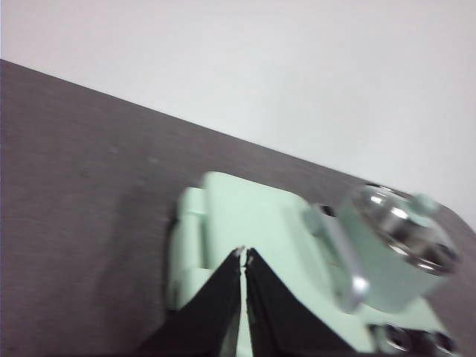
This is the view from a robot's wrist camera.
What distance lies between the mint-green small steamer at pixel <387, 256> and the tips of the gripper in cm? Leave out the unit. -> 31.9
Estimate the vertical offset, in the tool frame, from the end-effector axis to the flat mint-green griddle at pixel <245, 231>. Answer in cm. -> 11.6 down
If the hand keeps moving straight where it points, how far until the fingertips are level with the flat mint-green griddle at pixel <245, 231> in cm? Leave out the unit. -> 22.6
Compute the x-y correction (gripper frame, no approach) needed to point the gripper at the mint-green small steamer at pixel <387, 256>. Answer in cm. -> 16.4 to the right / 15.0 down
